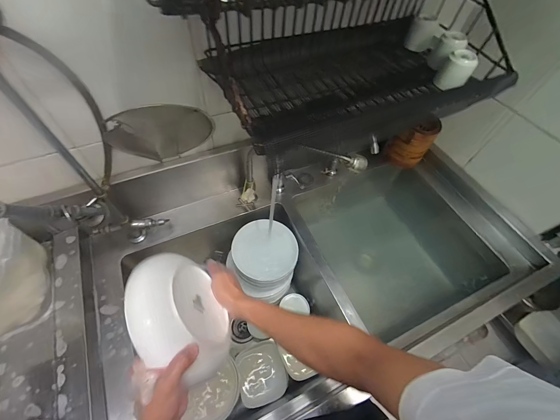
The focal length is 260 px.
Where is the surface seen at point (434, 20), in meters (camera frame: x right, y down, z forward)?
(0.377, -0.463, 0.630)

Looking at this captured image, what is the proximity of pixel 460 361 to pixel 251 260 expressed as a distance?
111.1 centimetres

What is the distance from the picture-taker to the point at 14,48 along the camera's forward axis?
39.9 cm

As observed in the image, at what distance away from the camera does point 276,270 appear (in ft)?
2.486

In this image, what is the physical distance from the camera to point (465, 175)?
864mm

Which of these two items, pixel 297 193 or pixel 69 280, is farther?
pixel 297 193

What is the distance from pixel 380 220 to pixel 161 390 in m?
0.915

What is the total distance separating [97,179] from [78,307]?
0.298 meters

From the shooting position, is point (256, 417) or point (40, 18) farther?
point (256, 417)

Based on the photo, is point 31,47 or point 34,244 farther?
point 34,244

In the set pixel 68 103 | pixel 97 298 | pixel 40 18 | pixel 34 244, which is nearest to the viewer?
pixel 40 18

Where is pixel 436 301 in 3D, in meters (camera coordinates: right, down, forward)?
(0.564, 0.328, 0.929)

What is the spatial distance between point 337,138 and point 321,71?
27.4 centimetres

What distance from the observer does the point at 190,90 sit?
0.577 metres

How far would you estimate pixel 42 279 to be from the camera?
1.962ft

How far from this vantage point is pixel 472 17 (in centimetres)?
57.1

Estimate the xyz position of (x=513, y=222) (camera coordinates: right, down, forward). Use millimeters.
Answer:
(706, 39, 781)

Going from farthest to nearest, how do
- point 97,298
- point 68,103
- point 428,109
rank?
point 428,109 > point 97,298 > point 68,103

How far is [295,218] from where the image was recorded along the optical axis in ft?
2.684

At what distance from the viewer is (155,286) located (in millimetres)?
390

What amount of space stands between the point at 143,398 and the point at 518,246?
97.9cm

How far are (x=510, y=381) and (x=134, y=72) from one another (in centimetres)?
70.4

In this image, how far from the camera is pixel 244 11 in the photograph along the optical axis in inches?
8.69
